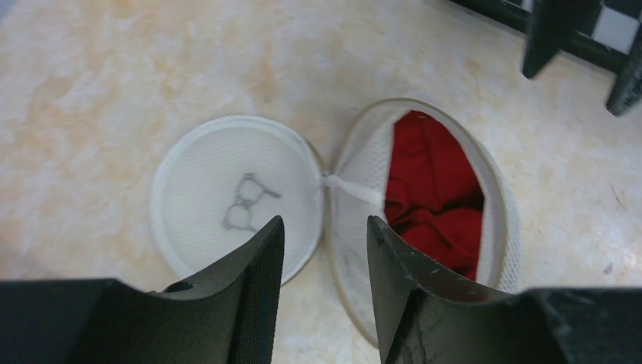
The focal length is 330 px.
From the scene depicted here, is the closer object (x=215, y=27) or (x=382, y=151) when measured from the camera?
(x=382, y=151)

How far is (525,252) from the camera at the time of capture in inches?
11.95

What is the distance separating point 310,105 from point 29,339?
29.7cm

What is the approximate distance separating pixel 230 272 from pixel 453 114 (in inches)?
11.42

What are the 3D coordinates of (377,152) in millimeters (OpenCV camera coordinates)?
(37, -21, 240)

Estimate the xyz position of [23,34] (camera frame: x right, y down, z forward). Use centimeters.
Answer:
(-29.3, -14.3, 31.4)

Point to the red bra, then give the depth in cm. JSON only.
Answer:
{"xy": [432, 182], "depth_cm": 24.6}

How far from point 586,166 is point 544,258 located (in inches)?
3.93

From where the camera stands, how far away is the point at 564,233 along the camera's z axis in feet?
1.01

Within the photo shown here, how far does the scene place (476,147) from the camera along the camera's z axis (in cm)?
19.4

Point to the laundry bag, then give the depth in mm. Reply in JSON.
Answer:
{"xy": [350, 189], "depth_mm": 247}

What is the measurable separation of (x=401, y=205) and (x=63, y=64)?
34.3 centimetres

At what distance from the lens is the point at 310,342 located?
0.29m

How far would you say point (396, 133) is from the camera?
0.25m

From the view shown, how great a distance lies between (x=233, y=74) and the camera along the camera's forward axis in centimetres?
31.6

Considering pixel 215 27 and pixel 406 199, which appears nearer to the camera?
pixel 406 199

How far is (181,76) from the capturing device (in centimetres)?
31.4

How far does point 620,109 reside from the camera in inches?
6.35

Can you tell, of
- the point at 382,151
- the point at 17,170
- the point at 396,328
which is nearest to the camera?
the point at 396,328
